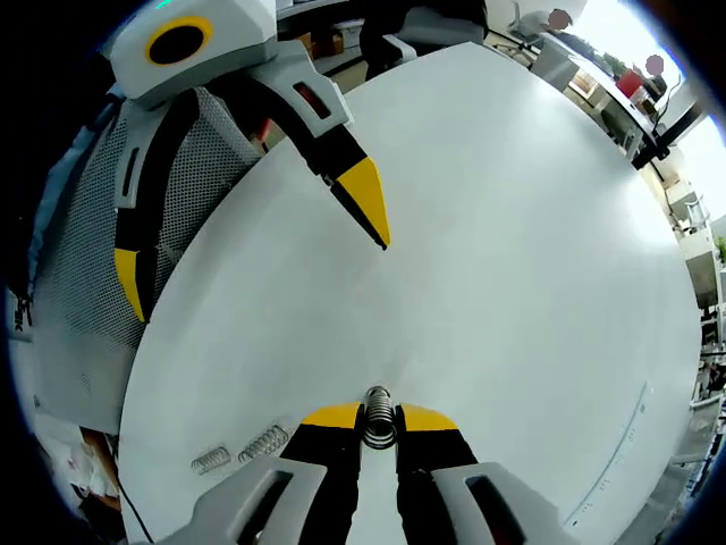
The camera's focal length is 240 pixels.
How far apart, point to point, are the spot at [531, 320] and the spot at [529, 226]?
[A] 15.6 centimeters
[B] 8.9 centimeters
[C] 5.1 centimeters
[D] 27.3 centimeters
B
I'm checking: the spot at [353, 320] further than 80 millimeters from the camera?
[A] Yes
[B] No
A
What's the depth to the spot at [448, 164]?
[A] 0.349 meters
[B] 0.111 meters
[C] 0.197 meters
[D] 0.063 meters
C
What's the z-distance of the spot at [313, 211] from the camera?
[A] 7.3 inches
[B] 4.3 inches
A
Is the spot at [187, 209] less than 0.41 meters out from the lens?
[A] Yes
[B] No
A
